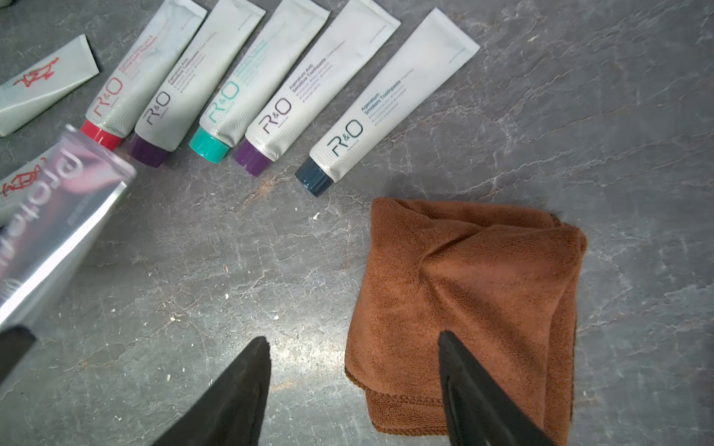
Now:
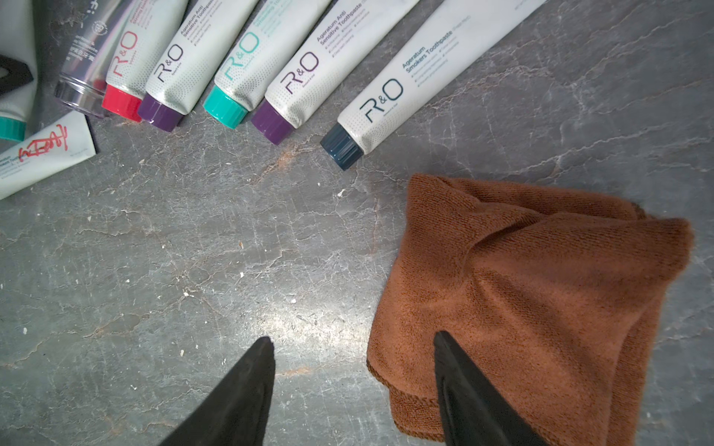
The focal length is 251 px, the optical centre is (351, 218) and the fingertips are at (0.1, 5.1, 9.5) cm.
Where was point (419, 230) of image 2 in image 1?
[381, 246]
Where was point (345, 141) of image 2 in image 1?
[316, 172]
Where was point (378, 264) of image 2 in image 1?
[351, 277]
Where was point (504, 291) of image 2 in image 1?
[454, 293]
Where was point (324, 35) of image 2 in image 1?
[295, 84]
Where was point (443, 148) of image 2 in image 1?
[401, 174]
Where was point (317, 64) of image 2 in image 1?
[290, 108]
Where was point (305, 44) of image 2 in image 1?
[279, 92]
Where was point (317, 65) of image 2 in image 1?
[290, 109]
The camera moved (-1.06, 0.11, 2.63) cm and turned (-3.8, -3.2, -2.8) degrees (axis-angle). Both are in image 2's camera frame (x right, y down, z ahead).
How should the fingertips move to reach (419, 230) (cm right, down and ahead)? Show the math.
Same point in image 1: (381, 246)
Lens distortion: small
Corrected for the turn = (381, 246) rotated by (3.8, 3.2, 2.8) degrees = (394, 231)
Parallax in x = 394 - 419 = -25 px
Pixels from centre = 394 - 351 = 43 px
Depth = (focal length * move right - pixels from centre * move ahead) / parallax = (251 * (-1.06) - 43 * 2.63) / (-25) = (-266.06 - 113.09) / (-25) = -379.15 / (-25) = 15.2 cm
Right of the camera = (x - centre x) * depth / focal length = (419 - 351) * 15.2 / 251 = 4.1 cm
Down from the camera = (y - centre y) * depth / focal length = (230 - 218) * 15.2 / 251 = 0.7 cm
Offset = (right, down, depth) - fingertips = (4.1, 0.7, 15.2) - (0.1, 5.1, 9.5) = (4.0, -4.4, 5.7) cm
Between the fingers? no
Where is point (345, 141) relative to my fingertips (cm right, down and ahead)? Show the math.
Same point in image 1: (316, 172)
Lens distortion: small, but non-square pixels can throw off triangulation
Depth by eye: about 16.7 cm
Right of the camera: about -0.4 cm
Down from the camera: about -4.7 cm
Offset = (right, down, depth) - fingertips = (-0.4, -4.7, 16.7) - (0.1, 5.1, 9.5) = (-0.5, -9.8, 7.2) cm
Between the fingers? no
